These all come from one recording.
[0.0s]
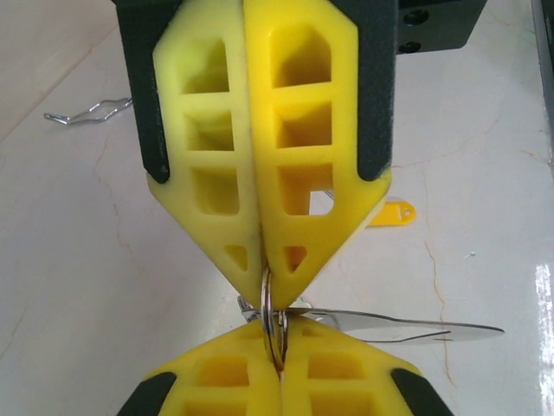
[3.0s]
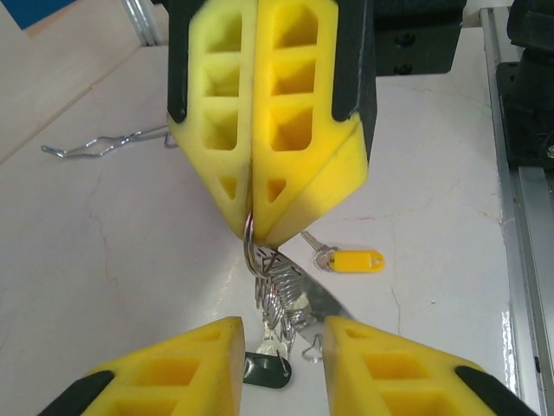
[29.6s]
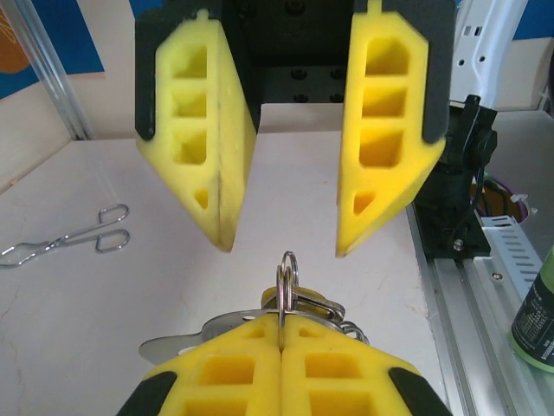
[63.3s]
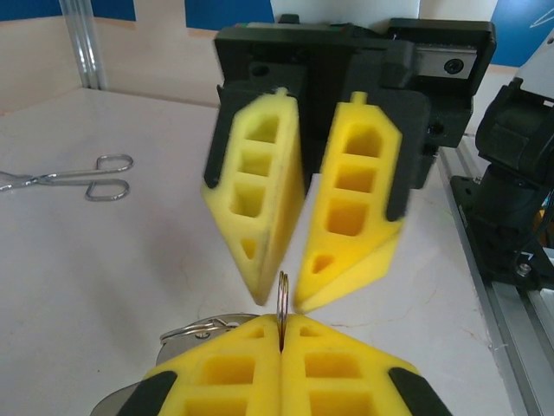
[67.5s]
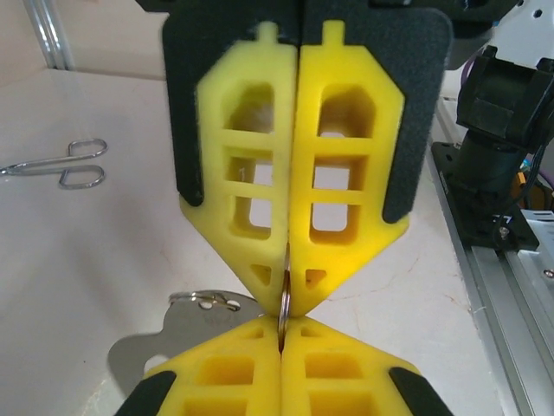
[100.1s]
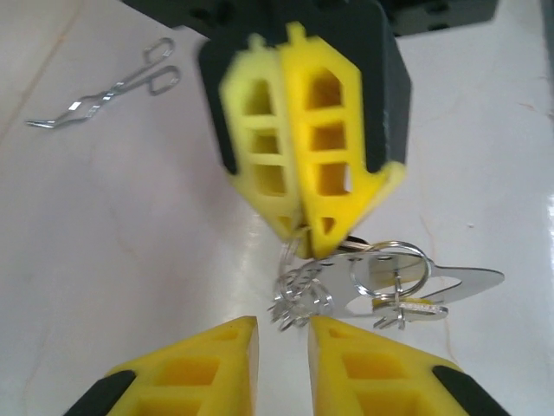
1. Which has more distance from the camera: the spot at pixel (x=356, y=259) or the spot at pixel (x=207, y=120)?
spot at pixel (x=207, y=120)
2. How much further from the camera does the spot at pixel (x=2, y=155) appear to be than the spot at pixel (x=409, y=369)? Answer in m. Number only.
0.446
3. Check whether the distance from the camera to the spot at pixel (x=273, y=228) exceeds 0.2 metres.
nope
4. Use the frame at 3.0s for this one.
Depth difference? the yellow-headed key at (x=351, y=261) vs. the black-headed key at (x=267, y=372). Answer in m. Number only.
0.049
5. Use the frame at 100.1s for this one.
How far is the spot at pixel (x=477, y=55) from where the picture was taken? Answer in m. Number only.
0.288
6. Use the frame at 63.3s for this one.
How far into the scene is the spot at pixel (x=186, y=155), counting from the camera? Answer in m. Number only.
0.485
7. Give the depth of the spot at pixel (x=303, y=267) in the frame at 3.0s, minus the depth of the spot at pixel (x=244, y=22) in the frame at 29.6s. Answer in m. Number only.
0.193
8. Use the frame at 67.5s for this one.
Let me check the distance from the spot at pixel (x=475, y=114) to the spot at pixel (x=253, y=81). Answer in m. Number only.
0.335
